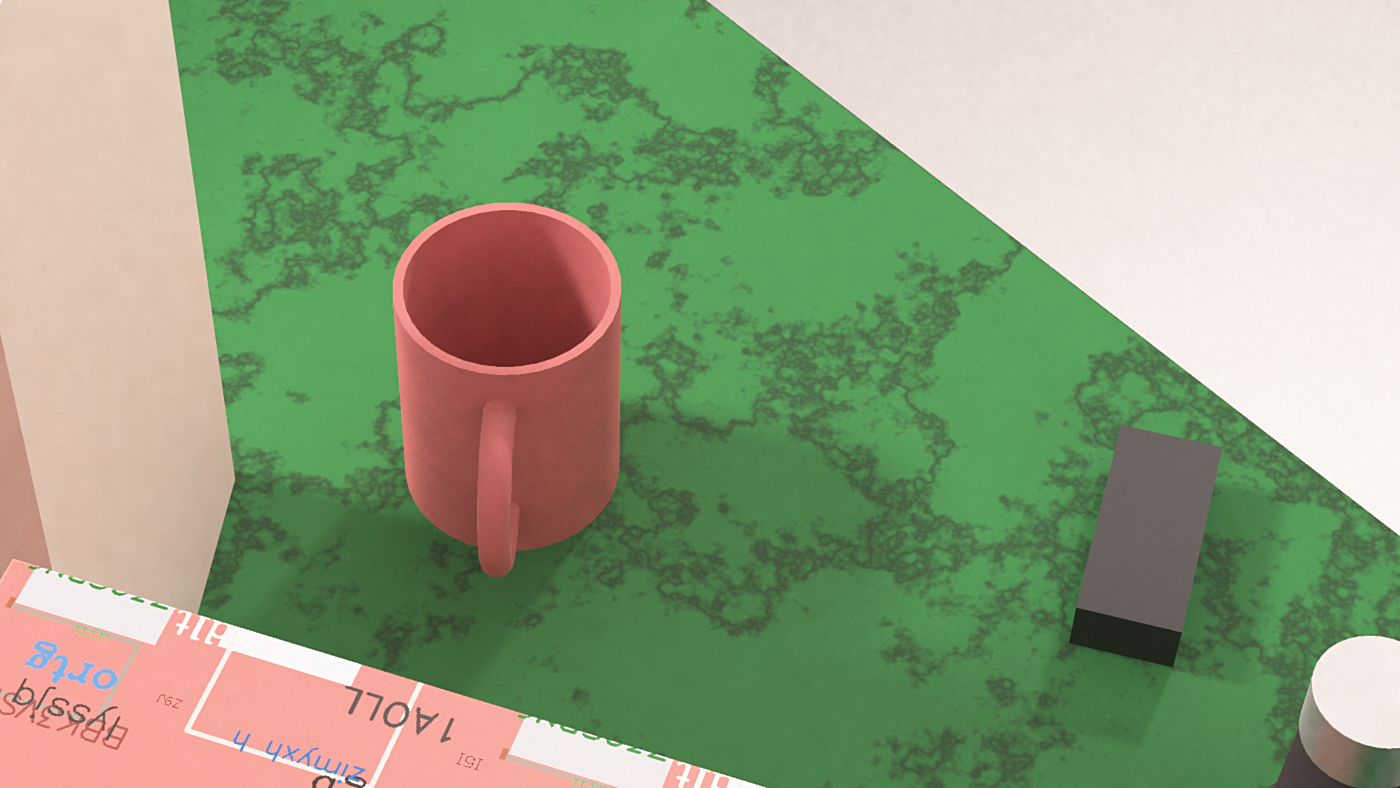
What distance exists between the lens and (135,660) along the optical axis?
0.63 meters

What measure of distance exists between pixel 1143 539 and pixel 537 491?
0.19m

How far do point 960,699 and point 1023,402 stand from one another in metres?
0.12

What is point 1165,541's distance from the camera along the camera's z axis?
1007 mm

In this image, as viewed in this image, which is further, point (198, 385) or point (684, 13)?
point (684, 13)

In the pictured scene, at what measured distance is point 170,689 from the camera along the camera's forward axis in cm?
62.6

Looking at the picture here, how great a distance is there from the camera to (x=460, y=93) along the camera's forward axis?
1148 millimetres

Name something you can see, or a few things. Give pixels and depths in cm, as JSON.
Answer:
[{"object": "block", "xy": [1146, 546], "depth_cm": 100.5}]

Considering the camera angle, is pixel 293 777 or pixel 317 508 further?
pixel 317 508

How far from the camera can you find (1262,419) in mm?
2252

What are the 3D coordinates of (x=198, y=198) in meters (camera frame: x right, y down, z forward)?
(-0.173, -0.067, 1.113)

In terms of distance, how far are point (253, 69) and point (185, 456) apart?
0.773 ft

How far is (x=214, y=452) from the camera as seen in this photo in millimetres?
1000

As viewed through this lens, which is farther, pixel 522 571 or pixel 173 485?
pixel 522 571

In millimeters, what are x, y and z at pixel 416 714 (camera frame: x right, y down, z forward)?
(-55, 62, 624)

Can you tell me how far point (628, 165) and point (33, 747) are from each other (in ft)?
1.78

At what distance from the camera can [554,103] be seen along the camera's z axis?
1.15 metres

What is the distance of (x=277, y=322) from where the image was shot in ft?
3.54
